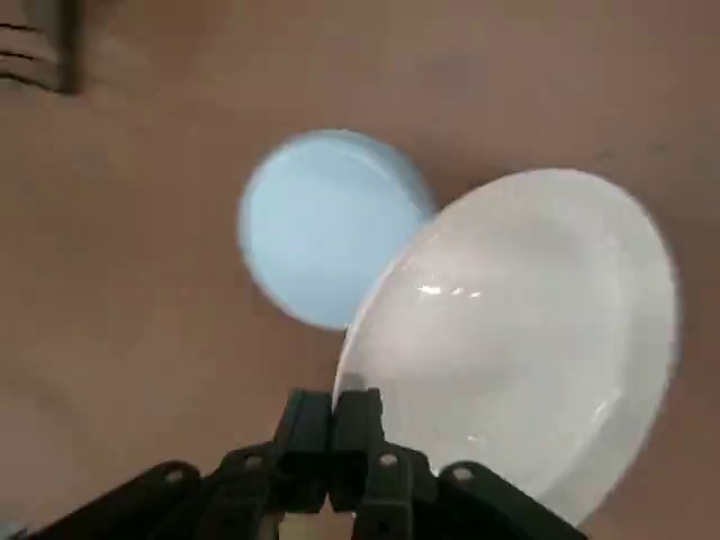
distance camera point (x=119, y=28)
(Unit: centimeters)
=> It's about 39.9 cm away.
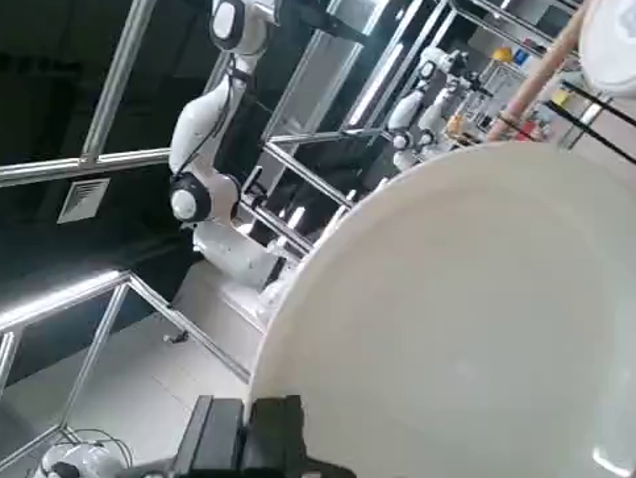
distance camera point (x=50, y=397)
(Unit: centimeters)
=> It's about 457.9 cm away.
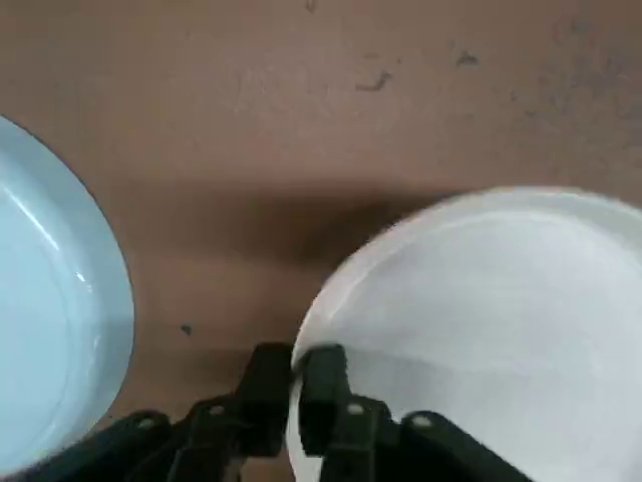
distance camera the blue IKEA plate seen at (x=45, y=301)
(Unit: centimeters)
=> It's about 15.0 cm away.
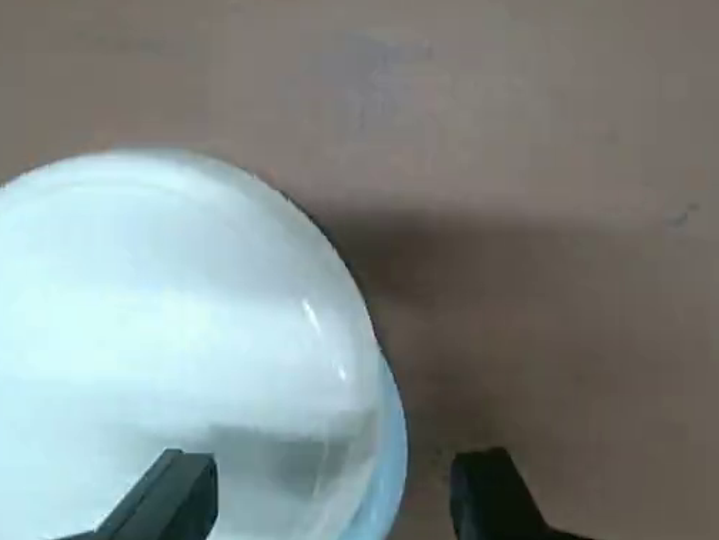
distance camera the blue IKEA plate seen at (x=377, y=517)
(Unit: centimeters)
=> It's about 21.4 cm away.
